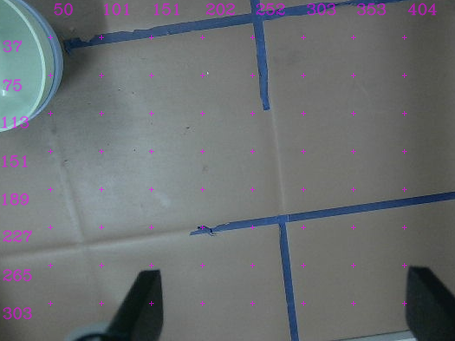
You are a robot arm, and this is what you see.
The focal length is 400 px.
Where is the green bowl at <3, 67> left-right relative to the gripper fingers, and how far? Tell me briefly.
Just about 10.9 in to the left.
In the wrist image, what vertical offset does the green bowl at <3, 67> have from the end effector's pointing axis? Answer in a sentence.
Moving 4.1 in up aligns it.
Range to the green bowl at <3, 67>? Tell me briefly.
Around 16.7 in.
